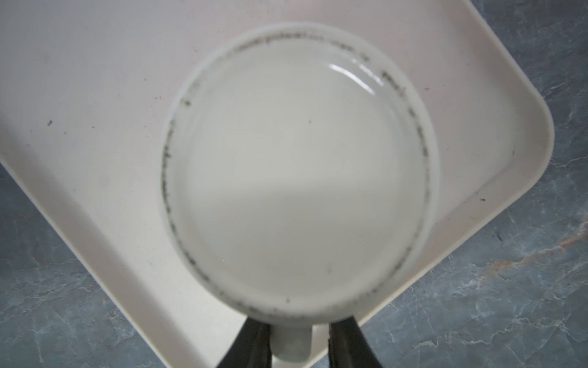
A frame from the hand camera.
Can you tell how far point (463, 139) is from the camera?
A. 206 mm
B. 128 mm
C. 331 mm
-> B
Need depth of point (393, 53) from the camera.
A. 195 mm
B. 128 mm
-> B
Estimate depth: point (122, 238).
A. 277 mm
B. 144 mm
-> B
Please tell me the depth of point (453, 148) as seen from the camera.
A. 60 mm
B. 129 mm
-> B
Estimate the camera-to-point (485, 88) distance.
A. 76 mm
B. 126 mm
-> B
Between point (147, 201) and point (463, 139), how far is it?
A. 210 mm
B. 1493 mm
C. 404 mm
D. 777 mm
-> A
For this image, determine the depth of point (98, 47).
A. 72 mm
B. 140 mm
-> B
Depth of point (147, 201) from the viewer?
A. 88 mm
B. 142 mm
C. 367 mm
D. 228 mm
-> B
